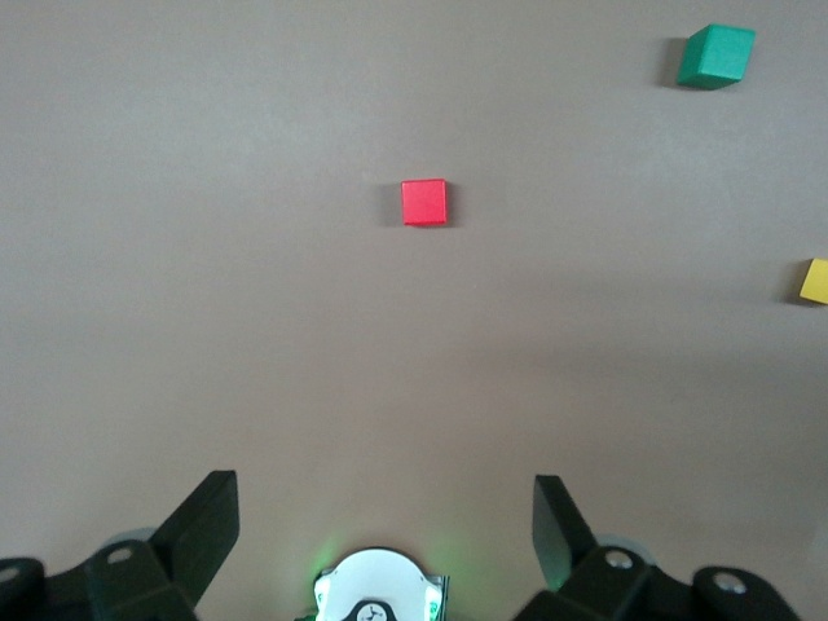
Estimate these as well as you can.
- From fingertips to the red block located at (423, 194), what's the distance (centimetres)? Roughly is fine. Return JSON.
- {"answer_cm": 45}
